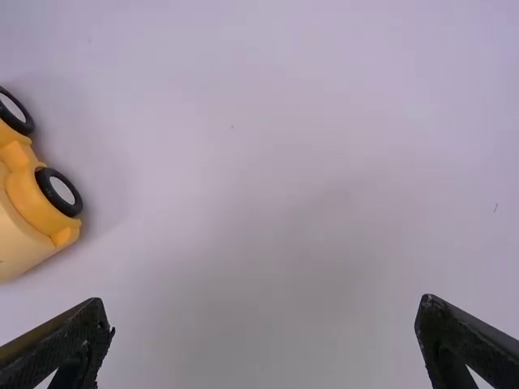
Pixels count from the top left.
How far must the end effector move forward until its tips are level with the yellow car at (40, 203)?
5.0 centimeters.
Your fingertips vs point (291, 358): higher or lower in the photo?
Higher.
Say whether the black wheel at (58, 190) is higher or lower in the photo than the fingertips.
Higher.
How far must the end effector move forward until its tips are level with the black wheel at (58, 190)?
6.2 centimeters.
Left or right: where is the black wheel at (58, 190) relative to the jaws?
Left.
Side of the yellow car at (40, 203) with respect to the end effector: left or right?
Left.
